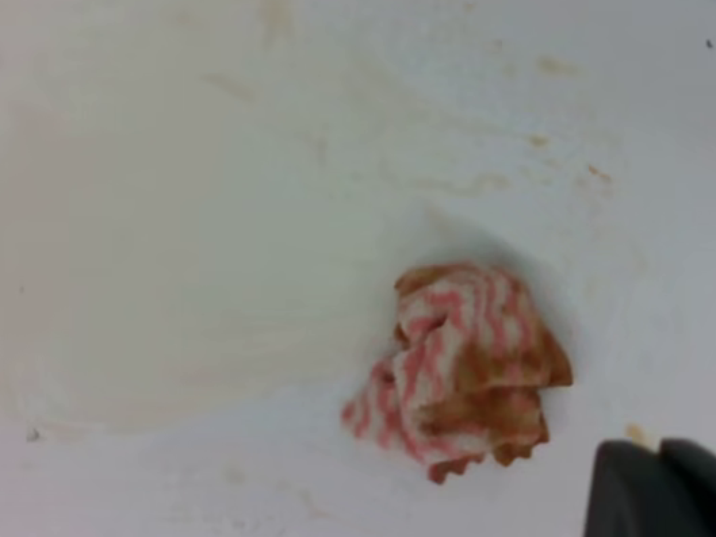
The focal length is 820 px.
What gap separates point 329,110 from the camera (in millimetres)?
502

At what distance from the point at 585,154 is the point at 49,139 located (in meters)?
0.318

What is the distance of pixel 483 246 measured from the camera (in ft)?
1.584

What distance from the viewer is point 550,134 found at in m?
0.511

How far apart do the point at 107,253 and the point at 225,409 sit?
11.1 cm

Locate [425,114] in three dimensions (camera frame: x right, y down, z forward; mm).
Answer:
(41, -94, 509)

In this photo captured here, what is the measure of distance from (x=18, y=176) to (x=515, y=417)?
30.7cm

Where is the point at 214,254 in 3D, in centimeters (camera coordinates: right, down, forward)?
(-8.2, -0.8, 46.6)

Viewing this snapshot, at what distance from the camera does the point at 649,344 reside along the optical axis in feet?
1.555

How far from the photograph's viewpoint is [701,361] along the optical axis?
474mm

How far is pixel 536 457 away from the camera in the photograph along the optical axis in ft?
1.471

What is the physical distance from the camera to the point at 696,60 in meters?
0.535

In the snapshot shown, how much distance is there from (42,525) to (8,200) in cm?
18.1

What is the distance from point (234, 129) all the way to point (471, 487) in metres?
0.245

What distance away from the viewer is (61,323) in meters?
0.446

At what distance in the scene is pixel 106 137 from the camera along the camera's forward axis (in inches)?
18.84

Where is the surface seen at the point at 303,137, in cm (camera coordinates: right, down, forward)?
(-3.3, -7.9, 49.5)

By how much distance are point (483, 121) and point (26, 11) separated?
0.935ft
